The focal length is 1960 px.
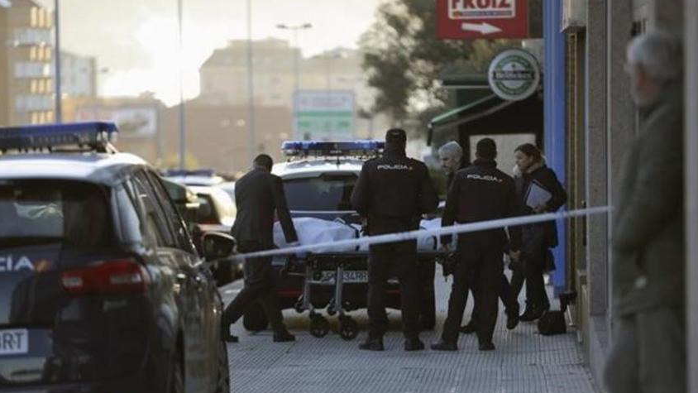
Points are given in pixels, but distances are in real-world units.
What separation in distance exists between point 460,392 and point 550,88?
10.7m

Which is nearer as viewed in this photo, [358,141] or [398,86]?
[358,141]

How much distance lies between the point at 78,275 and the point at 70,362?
38cm

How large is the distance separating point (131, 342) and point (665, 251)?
2.60 m

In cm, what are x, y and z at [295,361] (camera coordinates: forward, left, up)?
(1523, 41, -128)

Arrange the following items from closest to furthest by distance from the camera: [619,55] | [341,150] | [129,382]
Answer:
[129,382], [619,55], [341,150]

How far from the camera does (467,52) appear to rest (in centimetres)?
5491

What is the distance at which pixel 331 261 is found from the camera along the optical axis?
16.9 m

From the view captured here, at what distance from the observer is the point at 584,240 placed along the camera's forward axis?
50.4 ft

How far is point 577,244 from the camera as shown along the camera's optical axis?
16.2 m

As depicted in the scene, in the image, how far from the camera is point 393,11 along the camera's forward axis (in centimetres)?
6332

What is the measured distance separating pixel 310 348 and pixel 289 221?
1.09 metres

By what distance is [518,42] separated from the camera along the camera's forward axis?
45191mm

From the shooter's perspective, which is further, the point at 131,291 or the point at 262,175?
the point at 262,175

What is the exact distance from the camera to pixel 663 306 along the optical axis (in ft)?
22.8

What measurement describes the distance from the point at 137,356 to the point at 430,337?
344 inches

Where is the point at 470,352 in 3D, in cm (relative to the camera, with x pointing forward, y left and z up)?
(1575, -97, -125)

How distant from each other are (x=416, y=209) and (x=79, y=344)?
7417mm

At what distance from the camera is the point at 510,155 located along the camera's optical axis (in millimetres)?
28297

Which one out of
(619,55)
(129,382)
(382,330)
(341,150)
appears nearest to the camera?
(129,382)

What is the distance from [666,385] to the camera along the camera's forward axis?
693 cm

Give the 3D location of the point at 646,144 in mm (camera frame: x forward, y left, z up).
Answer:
(6887, -1045, 183)

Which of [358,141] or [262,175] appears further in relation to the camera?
[358,141]
